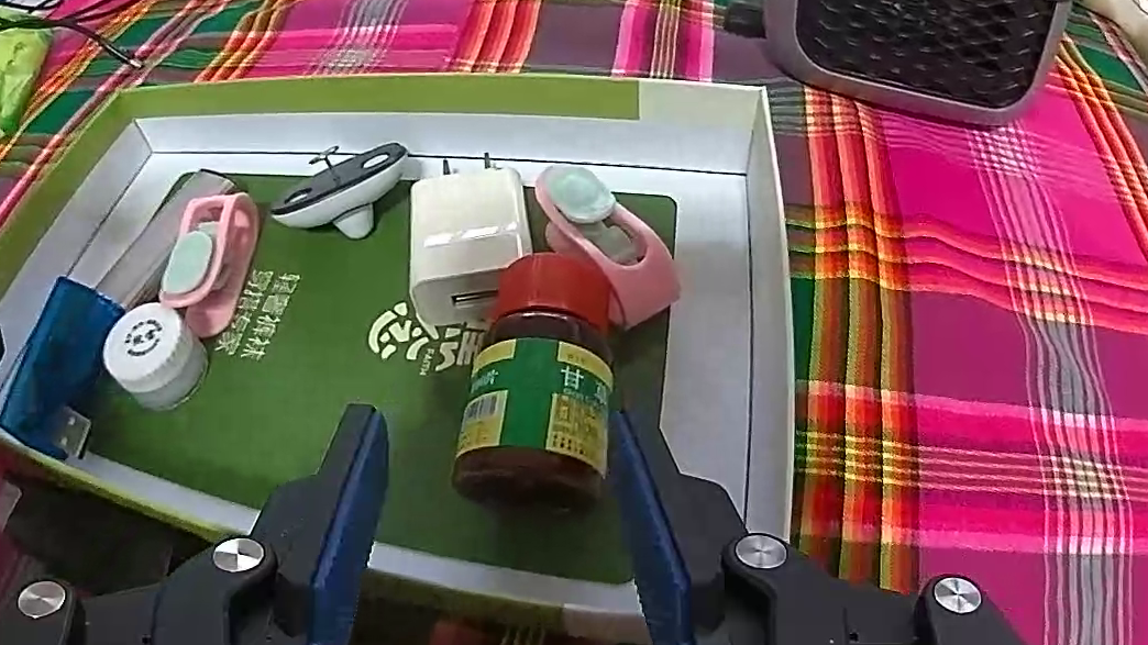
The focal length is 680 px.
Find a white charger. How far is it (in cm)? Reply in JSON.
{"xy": [468, 219], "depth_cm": 18.1}
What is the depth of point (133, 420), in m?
0.176
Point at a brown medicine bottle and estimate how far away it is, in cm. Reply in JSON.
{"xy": [541, 373], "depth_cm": 13.5}
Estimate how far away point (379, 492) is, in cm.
10.6
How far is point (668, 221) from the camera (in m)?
0.198
